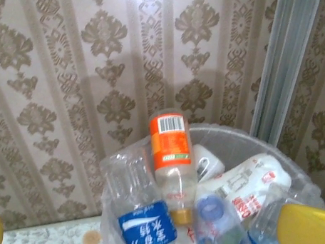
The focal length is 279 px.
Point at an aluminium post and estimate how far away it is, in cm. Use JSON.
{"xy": [291, 43], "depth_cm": 42.3}
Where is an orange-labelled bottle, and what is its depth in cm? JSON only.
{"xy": [171, 157], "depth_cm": 37.1}
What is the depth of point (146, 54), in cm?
44.3
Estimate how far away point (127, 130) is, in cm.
53.5
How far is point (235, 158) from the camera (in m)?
0.455
